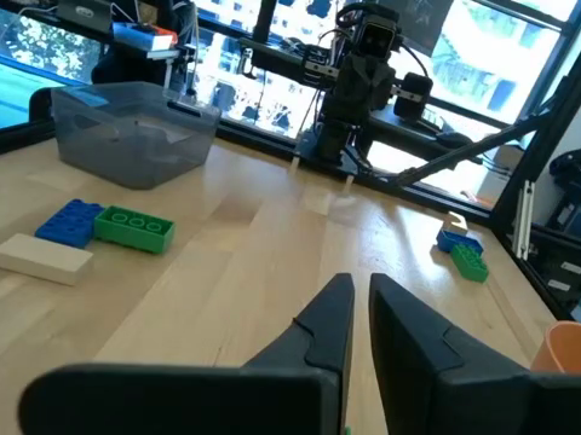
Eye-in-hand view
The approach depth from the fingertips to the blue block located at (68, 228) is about 8.9 inches.
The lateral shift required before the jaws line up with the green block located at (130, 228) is 7.5 inches to the left.
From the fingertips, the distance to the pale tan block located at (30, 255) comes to 12.6 inches.
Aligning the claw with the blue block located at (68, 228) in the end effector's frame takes 9.3 inches to the left and 2.7 inches down.
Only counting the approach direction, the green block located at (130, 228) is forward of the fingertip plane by 9.7 inches.
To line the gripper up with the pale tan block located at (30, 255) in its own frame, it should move 9.7 inches to the left and 3.1 inches down.
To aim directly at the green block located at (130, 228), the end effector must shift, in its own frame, down.
